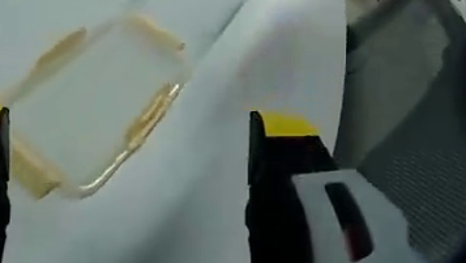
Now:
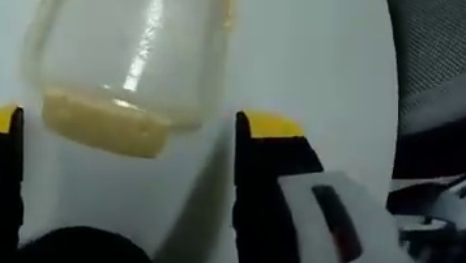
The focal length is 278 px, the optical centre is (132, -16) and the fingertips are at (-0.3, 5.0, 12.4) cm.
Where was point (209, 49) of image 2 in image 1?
[111, 155]
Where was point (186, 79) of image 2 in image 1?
[83, 163]
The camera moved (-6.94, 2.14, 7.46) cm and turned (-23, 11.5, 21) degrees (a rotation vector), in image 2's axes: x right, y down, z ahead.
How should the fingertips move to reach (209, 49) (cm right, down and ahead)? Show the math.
Same point in image 1: (111, 155)
Lens distortion: noticeable, but triangulation still works here
With the camera's turn undone = (111, 155) rotated by (23, -11.5, -21) degrees = (98, 35)
Shift in x = 98 - 209 = -111 px
Pixels from centre = 98 - 132 = -34 px
Depth = (focal length * move right - pixels from centre * move ahead) / shift = (278 * (-6.94) - (-34) * 7.46) / (-111) = (-1929.32 - (-253.64)) / (-111) = -1675.68 / (-111) = 15.1 cm
Right of the camera: about 4.4 cm
Down from the camera: about 3.7 cm
Offset = (right, down, depth) - fingertips = (4.4, 3.7, 15.1) - (-0.3, 5.0, 12.4) = (4.7, -1.3, 2.7) cm
Is that point where the fingertips would close? no
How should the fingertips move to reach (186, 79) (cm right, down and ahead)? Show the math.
Same point in image 1: (83, 163)
Lens distortion: noticeable, but triangulation still works here
With the camera's turn undone = (83, 163) rotated by (23, -11.5, -21) degrees = (78, 51)
Shift in x = 78 - 186 = -108 px
Pixels from centre = 78 - 132 = -54 px
Depth = (focal length * move right - pixels from centre * move ahead) / shift = (278 * (-6.94) - (-54) * 7.46) / (-108) = (-1929.32 - (-402.84)) / (-108) = -1526.48 / (-108) = 14.1 cm
Right of the camera: about 2.9 cm
Down from the camera: about 5.1 cm
Offset = (right, down, depth) - fingertips = (2.9, 5.1, 14.1) - (-0.3, 5.0, 12.4) = (3.2, 0.1, 1.7) cm
Is that point where the fingertips would close? no
